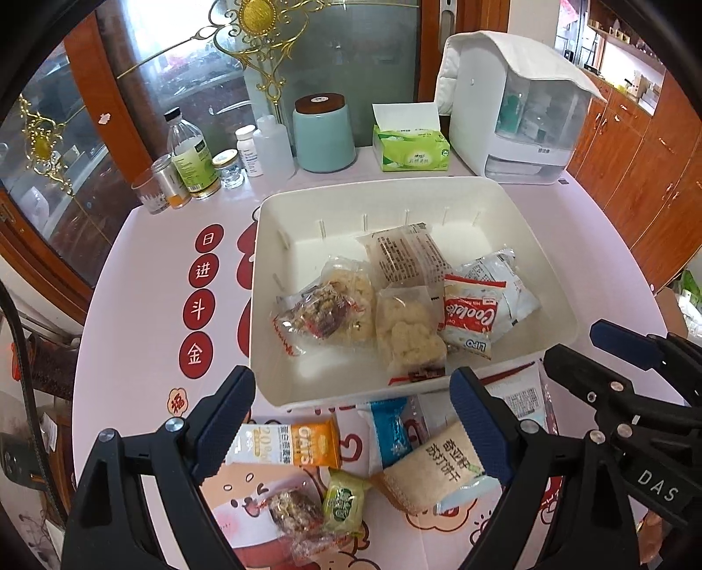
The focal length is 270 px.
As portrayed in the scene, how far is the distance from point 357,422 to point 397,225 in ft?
0.856

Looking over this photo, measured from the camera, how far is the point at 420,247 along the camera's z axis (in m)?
0.300

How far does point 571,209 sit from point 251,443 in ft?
2.230

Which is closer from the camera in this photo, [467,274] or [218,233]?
[467,274]

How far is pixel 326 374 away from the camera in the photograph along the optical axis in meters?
0.278

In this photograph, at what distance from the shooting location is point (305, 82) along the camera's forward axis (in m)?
0.389

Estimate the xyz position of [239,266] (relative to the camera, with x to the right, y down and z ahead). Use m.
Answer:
(-0.155, -0.043, 0.360)

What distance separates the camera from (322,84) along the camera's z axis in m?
0.401

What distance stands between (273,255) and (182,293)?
0.546 feet

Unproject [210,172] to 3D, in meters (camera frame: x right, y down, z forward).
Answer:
(-0.262, -0.236, 0.424)

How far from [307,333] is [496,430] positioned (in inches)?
8.04

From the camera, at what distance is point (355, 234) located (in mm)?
369

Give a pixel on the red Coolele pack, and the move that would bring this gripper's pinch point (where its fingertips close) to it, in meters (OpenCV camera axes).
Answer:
[472,318], offset (0.121, -0.014, 0.115)

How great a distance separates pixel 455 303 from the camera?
264 millimetres

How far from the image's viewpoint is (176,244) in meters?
0.396

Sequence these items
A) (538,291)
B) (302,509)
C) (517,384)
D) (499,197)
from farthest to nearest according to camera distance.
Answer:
(499,197), (538,291), (517,384), (302,509)

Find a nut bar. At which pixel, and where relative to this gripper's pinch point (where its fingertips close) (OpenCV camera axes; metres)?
(325, 307), offset (-0.023, -0.025, 0.127)

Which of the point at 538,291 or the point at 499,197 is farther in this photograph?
the point at 499,197

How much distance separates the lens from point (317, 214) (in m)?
0.334

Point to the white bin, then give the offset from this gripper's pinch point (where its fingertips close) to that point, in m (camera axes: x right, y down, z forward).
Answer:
[272,307], offset (-0.079, -0.024, 0.141)
